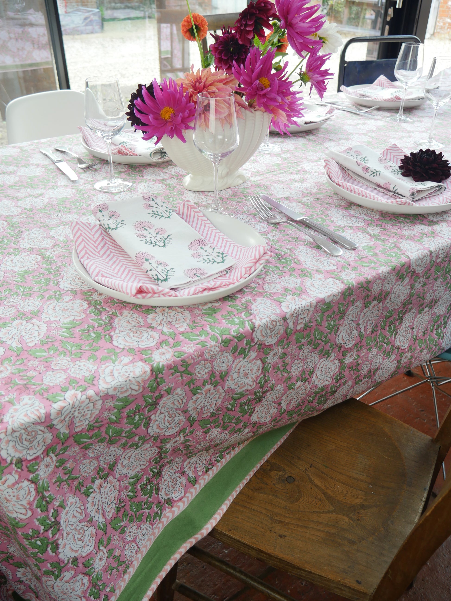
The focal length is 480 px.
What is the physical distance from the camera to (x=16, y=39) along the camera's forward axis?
256cm

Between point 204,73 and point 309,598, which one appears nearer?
point 204,73

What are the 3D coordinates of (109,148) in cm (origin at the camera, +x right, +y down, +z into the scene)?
(-26, -34, 106)

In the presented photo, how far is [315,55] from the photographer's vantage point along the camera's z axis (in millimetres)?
983

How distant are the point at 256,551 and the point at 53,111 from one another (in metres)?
1.67

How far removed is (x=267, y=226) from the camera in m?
0.91

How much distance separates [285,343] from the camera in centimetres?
70

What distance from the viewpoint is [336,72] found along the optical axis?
393cm

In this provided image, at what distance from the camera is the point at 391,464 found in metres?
0.84

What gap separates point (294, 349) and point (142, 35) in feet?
9.83

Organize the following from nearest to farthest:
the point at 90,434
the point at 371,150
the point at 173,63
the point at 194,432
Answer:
1. the point at 90,434
2. the point at 194,432
3. the point at 371,150
4. the point at 173,63

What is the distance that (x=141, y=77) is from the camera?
10.6ft

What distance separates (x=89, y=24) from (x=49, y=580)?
10.1 feet

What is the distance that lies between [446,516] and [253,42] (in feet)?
3.03

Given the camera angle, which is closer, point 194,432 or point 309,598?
point 194,432

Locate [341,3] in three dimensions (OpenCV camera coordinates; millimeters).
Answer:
(858, -2203, 3557)

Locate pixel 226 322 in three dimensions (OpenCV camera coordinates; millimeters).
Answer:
(1, 30, 655)

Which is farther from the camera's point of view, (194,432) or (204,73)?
(204,73)

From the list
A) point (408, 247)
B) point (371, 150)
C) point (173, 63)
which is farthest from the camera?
point (173, 63)

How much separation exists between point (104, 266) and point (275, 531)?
18.9 inches

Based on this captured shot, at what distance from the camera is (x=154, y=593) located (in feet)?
3.67

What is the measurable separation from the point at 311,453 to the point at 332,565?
20 centimetres

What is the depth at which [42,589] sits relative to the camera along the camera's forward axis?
0.62 meters
